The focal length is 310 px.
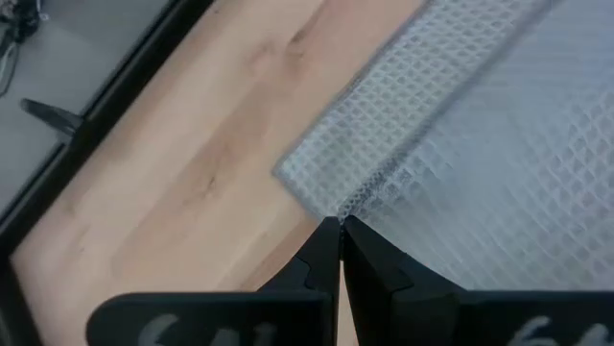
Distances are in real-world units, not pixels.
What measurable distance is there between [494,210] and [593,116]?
2.69 inches

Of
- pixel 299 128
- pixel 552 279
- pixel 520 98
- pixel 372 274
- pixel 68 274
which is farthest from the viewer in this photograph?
pixel 68 274

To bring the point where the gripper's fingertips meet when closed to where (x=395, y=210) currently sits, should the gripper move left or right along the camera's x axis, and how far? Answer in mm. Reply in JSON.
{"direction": "right", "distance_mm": 40}

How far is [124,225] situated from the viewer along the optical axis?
0.25m

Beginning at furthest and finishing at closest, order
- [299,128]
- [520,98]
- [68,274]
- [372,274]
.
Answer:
1. [68,274]
2. [299,128]
3. [520,98]
4. [372,274]

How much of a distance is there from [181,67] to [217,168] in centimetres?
10.4

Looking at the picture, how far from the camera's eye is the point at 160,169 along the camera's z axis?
0.828ft

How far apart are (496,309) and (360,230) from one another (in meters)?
0.06

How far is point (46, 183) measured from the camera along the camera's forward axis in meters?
0.28

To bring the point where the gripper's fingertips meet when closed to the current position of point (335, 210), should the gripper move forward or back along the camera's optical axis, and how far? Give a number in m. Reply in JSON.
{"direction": "forward", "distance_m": 0.082}

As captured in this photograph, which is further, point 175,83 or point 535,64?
point 175,83

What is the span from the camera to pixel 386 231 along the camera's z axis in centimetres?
18.1

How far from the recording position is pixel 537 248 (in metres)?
0.15

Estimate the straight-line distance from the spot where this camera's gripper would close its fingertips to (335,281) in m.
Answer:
0.05

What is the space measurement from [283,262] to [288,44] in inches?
6.26

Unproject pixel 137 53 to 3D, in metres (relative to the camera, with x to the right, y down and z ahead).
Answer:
(-0.150, -0.107, 0.268)

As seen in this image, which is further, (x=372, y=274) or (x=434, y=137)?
(x=434, y=137)

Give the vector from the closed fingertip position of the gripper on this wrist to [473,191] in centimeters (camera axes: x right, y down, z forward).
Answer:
(8.0, -1.1, 6.0)

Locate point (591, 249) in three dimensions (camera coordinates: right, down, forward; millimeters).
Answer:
(135, 35, 147)

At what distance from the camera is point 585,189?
6.01 inches

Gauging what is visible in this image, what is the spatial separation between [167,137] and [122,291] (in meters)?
0.13

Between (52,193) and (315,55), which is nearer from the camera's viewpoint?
(315,55)

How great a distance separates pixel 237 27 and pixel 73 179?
0.21m

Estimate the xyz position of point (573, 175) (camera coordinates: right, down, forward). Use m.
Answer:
(0.134, 0.000, 0.156)

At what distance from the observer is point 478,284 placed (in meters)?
0.16

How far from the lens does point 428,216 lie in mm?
175

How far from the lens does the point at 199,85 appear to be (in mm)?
257
